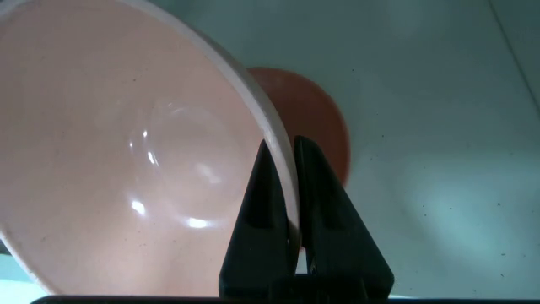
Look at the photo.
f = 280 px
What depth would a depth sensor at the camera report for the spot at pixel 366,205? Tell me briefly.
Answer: It's roughly 176 millimeters from the lens.
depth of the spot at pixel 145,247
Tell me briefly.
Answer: I'd estimate 166 millimeters.
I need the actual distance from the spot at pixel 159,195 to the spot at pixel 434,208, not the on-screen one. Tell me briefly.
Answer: approx 169 millimeters
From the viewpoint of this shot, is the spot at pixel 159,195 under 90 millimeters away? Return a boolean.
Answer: False
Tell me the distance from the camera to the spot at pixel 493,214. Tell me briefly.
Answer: 155 millimeters, roughly.
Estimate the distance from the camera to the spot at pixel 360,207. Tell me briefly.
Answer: 176 millimeters or so.
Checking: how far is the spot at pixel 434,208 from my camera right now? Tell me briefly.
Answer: Roughly 165 millimeters.
